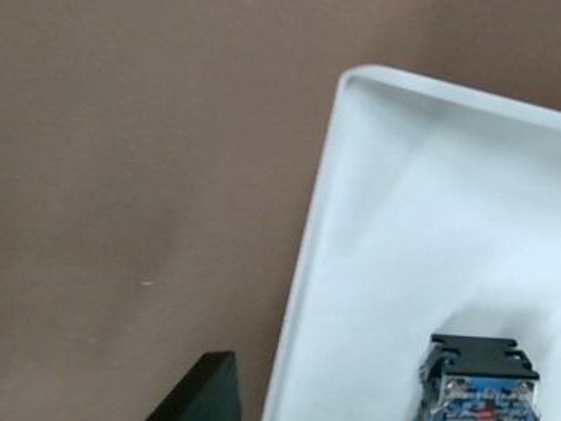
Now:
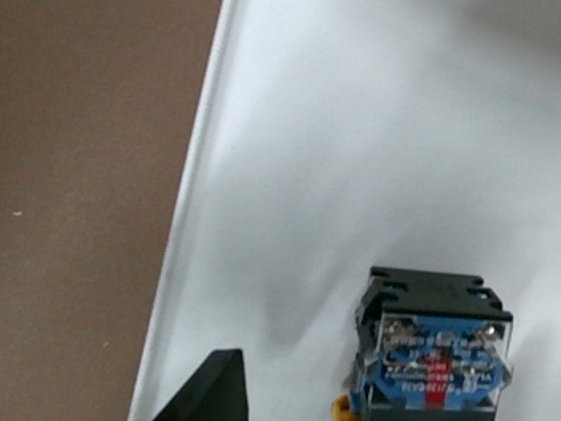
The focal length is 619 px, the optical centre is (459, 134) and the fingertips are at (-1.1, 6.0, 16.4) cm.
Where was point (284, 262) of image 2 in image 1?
[367, 334]
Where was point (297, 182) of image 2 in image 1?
[377, 274]
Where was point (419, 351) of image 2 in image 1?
[470, 403]
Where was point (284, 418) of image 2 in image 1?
out of view
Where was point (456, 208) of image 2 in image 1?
[497, 290]
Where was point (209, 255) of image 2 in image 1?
[312, 331]
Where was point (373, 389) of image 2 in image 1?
out of view
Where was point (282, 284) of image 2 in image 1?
[365, 351]
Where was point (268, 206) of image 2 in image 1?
[358, 290]
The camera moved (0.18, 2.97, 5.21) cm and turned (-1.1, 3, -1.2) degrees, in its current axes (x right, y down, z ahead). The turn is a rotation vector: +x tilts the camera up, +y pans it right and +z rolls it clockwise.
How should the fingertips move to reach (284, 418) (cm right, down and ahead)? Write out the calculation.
Same point in image 1: out of view, so can't triangulate
Depth ≈ 17.8 cm
Right of the camera = (x - centre x) · depth / focal length = (284 - 459) · 17.8 / 619 = -5.0 cm
Down from the camera = (y - centre y) · depth / focal length = (418 - 134) · 17.8 / 619 = 8.2 cm
From the fingertips = (right, down, depth) - fingertips = (-5.0, 8.2, 17.8) - (-1.1, 6.0, 16.4) = (-3.9, 2.2, 1.4) cm
Between the fingers? no
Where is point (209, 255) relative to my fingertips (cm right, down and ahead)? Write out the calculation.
Same point in image 1: (312, 331)
Lens distortion: small
With the camera's turn undone = (312, 331) rotated by (1.1, -3, 1.2) degrees = (274, 317)
Shift in x = 274 - 209 = 65 px
Pixels from centre = 274 - 459 = -185 px
Depth = (focal length · move right - pixels from centre · move ahead) / shift = (619 · 0.18 - (-185) · 5.21) / 65 = (111.42 - (-963.85)) / 65 = 1075.27 / 65 = 16.5 cm
Right of the camera = (x - centre x) · depth / focal length = (209 - 459) · 16.5 / 619 = -6.7 cm
Down from the camera = (y - centre y) · depth / focal length = (255 - 134) · 16.5 / 619 = 3.2 cm
From the fingertips = (right, down, depth) - fingertips = (-6.7, 3.2, 16.5) - (-1.1, 6.0, 16.4) = (-5.6, -2.8, 0.1) cm
Between the fingers? no
